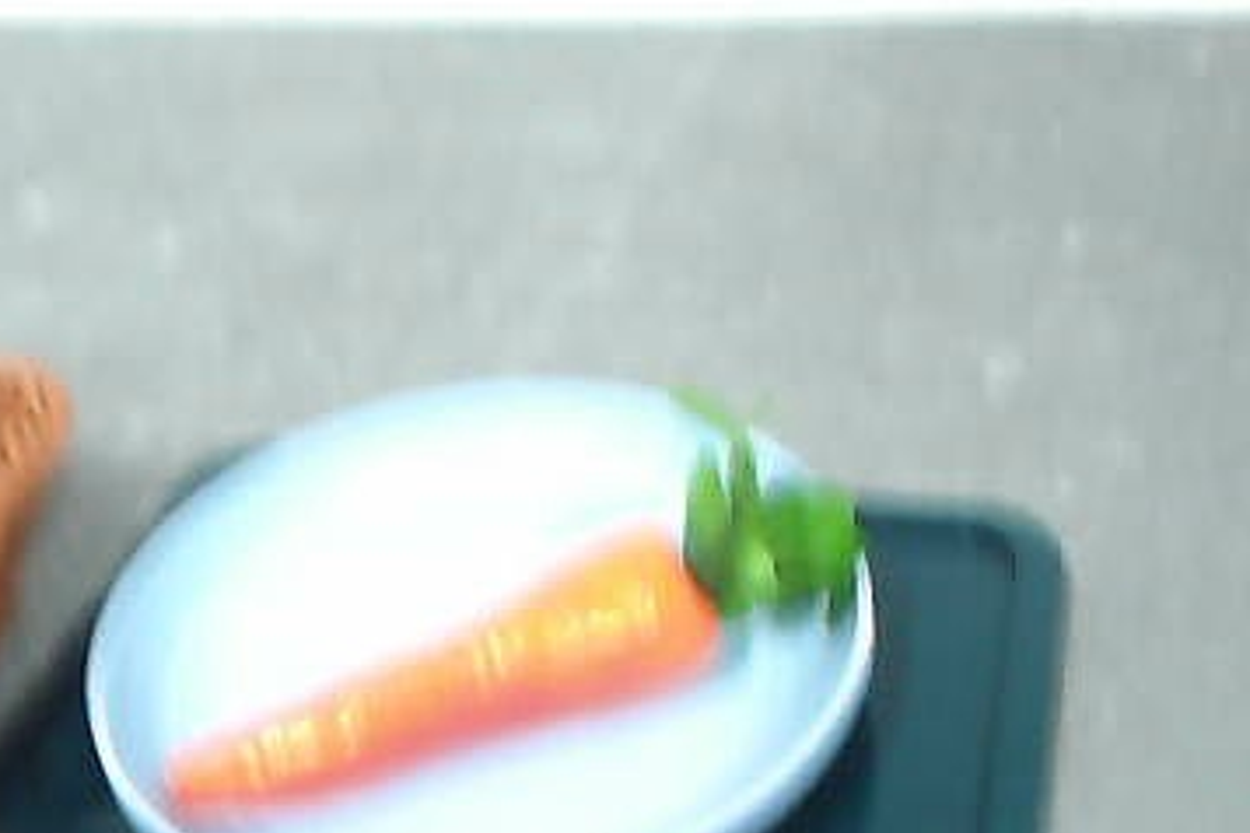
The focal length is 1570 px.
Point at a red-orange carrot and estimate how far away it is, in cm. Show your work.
Location: (617, 628)
Edges: (237, 808), (698, 587)
Size in the image = sqrt((698 - 237)^2 + (808 - 587)^2) = 511 px
True size: about 12.4 cm
Distance from the camera = focal length * true size / size in the image = 1570 * 12.4 / 511 = 38.1 cm
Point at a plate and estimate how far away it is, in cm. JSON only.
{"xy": [400, 516], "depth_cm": 46.1}
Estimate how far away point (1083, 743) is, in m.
0.387
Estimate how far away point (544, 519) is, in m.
0.454
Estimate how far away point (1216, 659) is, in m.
0.403
